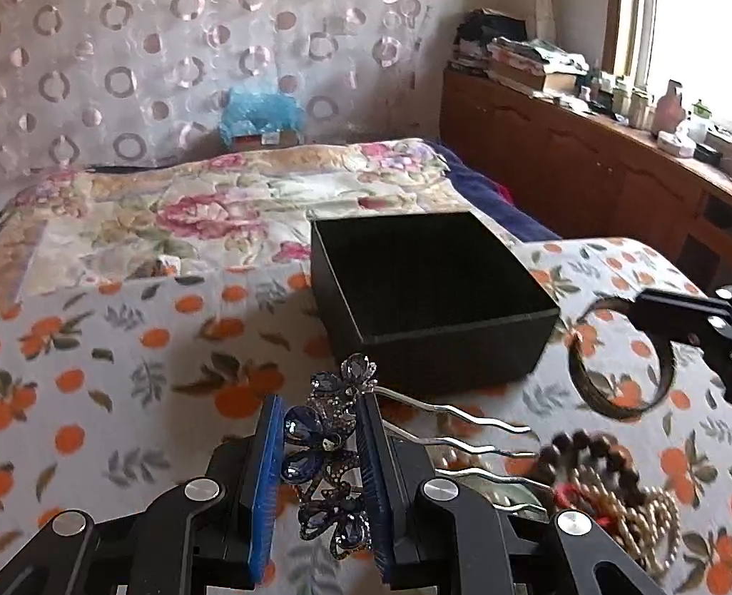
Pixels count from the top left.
Q: I want the one farther from the camera, the surface at column 127, row 75 or the surface at column 300, row 469.
A: The surface at column 127, row 75.
Q: How far is the surface at column 46, row 109 beyond the surface at column 519, row 409 as seen from the camera? A rough figure will do.
A: 4 ft.
Q: please estimate depth for the surface at column 482, row 139
A rough figure will do.
A: 6 ft.
Q: Which one's nearer, the surface at column 356, row 331 or the surface at column 304, row 10?
A: The surface at column 356, row 331.
